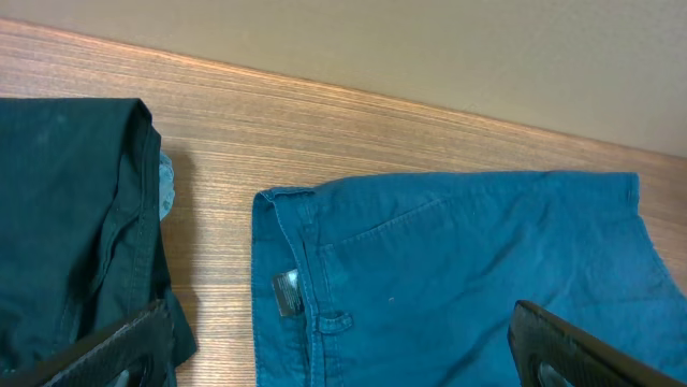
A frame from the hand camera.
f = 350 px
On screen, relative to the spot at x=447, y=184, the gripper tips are lower.
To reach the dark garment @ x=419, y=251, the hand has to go right.
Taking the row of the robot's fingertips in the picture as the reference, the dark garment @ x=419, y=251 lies above it.
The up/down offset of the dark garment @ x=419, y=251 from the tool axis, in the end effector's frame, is 129 millimetres down.
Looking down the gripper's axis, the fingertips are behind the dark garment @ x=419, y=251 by 213 millimetres.
